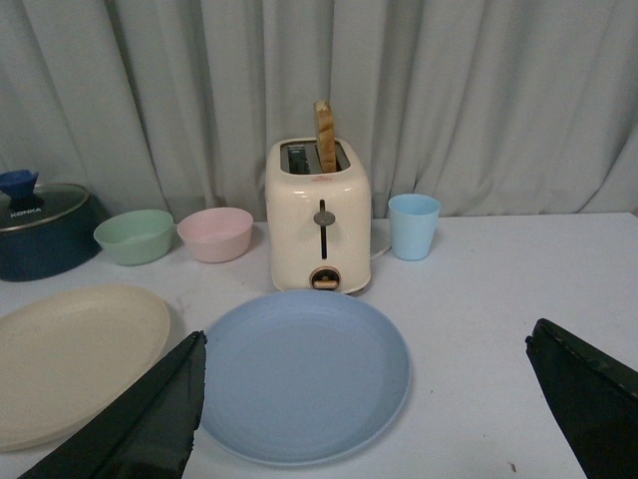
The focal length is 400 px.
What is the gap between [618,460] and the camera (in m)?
0.073

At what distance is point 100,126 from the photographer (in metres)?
0.608

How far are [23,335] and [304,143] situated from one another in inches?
17.67

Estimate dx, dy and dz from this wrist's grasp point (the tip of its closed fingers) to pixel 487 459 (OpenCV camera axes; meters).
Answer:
(0.138, 0.164, 0.240)

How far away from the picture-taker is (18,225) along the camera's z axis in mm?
546

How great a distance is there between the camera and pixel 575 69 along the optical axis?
578 mm

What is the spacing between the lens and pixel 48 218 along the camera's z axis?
0.564m

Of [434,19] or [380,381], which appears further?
[434,19]

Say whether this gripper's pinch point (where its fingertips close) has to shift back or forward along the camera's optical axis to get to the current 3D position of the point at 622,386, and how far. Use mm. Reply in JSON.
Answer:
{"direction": "back", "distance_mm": 29}

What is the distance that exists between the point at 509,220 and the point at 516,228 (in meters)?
0.029

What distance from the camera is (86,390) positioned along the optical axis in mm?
410

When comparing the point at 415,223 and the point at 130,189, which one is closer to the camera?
the point at 415,223

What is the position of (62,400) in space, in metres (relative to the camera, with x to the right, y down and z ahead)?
(-0.262, 0.159, 0.400)

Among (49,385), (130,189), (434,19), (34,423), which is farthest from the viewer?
(130,189)

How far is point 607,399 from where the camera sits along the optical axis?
74 mm

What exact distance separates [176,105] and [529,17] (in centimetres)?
52.3

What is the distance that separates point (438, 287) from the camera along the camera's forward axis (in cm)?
55.3

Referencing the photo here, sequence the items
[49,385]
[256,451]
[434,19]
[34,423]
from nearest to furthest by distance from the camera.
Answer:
[256,451] < [34,423] < [49,385] < [434,19]

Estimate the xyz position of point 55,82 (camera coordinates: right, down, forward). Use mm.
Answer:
(-381, -233, 566)

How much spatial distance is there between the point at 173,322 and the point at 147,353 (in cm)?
6.0

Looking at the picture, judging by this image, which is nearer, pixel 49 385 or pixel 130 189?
pixel 49 385

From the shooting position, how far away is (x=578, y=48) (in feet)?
1.842

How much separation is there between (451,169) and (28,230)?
0.648m

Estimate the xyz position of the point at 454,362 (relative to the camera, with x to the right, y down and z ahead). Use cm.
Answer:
(14.8, 13.0, 43.4)

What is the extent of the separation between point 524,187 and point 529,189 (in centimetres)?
1.1

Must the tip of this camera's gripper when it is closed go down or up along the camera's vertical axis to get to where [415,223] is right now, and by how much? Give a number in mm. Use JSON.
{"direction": "up", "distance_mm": 53}

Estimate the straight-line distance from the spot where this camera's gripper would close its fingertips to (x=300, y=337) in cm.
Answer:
37.5
